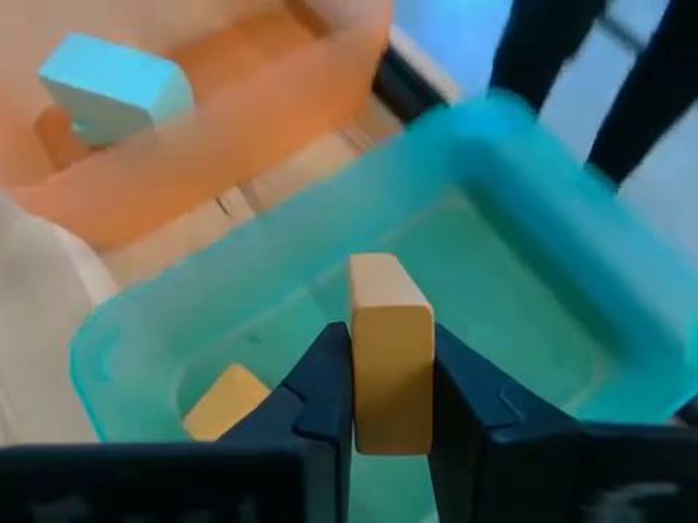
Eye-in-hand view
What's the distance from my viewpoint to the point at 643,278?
approximately 18.2 cm
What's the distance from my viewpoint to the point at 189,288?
approximately 17.9 cm
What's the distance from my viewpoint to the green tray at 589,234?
approximately 19.2 cm
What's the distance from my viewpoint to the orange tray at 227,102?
approximately 19.5 cm
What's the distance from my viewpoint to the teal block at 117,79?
approximately 21.8 cm
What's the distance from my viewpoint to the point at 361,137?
approximately 27.0 cm
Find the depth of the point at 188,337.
approximately 21.3 cm
